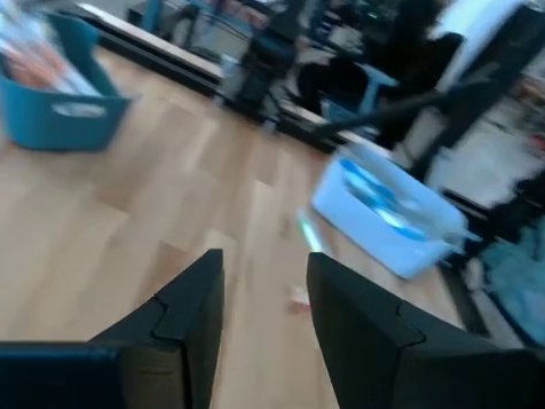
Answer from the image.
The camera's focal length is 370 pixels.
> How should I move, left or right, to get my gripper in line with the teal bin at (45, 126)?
Left.
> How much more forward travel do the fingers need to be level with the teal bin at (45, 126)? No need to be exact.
About 29 centimeters.
